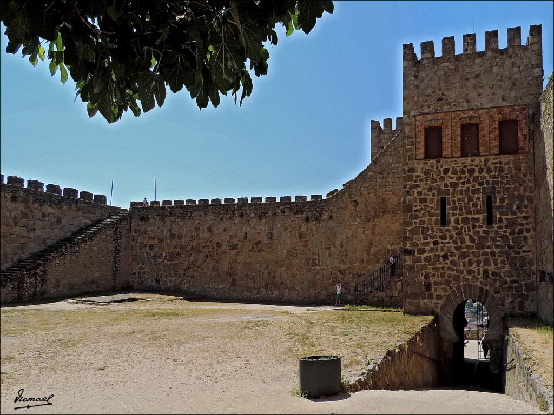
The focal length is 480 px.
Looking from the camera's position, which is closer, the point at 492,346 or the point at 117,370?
the point at 117,370

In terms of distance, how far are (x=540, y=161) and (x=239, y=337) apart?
10203 millimetres

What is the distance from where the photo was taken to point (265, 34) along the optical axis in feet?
12.7

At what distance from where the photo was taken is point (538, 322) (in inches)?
541

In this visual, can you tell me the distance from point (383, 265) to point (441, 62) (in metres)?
9.47

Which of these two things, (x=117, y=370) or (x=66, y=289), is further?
(x=117, y=370)

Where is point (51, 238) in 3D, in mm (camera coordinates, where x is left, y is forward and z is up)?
(4384, 9312, -605)

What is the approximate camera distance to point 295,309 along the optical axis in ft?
66.4

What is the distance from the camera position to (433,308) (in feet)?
53.5

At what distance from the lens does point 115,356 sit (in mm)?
5832

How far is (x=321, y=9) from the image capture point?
353 centimetres

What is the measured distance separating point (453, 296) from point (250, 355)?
872 cm

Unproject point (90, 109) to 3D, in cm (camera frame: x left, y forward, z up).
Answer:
(158, 406, 83)

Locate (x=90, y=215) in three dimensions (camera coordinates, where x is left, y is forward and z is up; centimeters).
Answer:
(963, 2466, -43)

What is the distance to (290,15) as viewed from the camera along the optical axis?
397 centimetres

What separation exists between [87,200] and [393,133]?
16.8 metres

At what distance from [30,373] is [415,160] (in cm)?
1544

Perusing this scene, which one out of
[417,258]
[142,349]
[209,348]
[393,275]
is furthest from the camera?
[393,275]

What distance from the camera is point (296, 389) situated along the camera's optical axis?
25.4ft

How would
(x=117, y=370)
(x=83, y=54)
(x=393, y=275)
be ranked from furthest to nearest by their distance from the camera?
1. (x=393, y=275)
2. (x=117, y=370)
3. (x=83, y=54)

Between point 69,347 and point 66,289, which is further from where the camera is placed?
point 66,289

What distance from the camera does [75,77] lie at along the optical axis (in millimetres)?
3312

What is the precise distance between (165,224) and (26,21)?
84.8 ft
